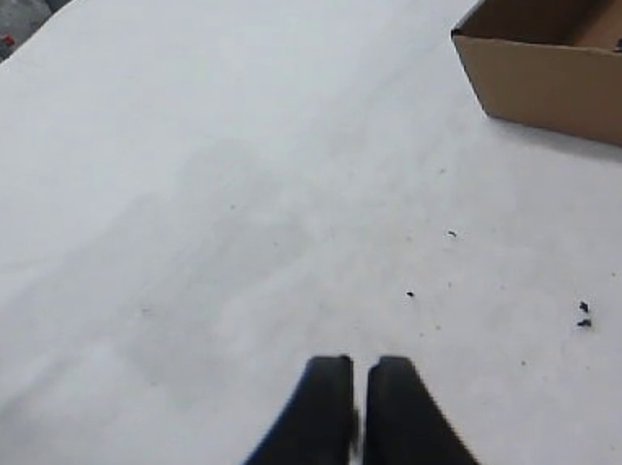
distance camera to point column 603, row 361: 258 millimetres.
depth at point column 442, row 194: 348 millimetres.
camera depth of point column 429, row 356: 293 millimetres.
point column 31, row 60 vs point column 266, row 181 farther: Point column 31, row 60.
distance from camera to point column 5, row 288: 471 millimetres.
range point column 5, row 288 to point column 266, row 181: 170 millimetres.
